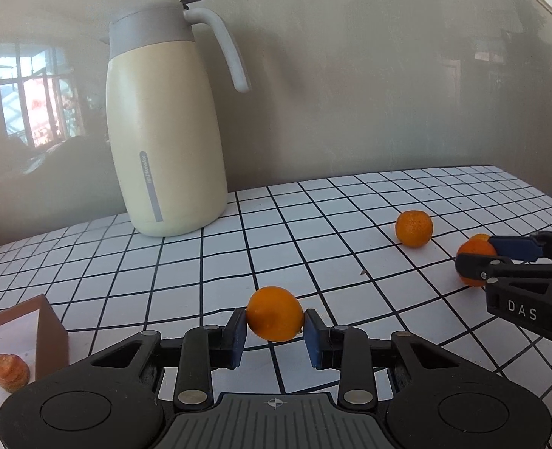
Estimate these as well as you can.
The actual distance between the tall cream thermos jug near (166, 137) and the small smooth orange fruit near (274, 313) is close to 21cm.
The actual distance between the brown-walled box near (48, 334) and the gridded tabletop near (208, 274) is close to 15cm.
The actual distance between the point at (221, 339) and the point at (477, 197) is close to 43cm.
